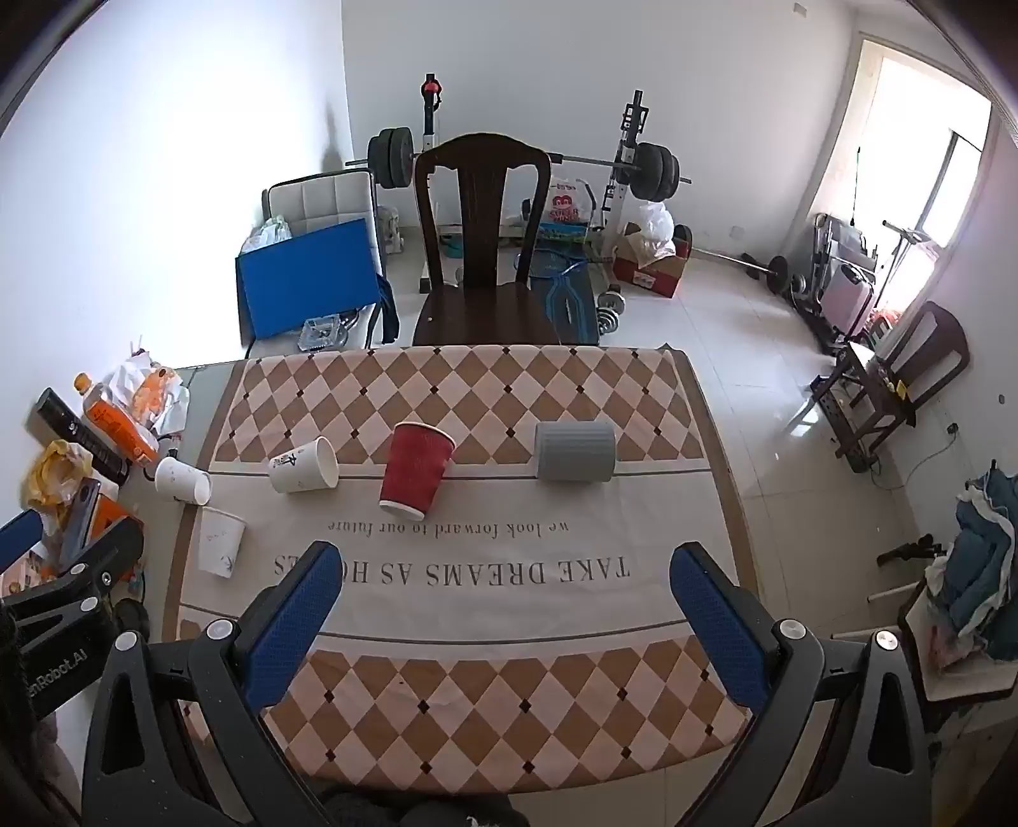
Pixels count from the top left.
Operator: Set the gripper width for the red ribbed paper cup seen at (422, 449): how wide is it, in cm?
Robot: 7.0 centimetres
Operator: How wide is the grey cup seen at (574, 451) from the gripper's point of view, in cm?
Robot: 10.3 centimetres
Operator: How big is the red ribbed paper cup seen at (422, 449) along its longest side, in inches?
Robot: 4.7 inches
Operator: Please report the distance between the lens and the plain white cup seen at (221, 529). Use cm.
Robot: 41.1 centimetres
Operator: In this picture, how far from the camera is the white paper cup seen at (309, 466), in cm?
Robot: 46.9 centimetres
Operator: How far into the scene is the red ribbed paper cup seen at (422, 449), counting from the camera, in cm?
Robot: 48.1 centimetres
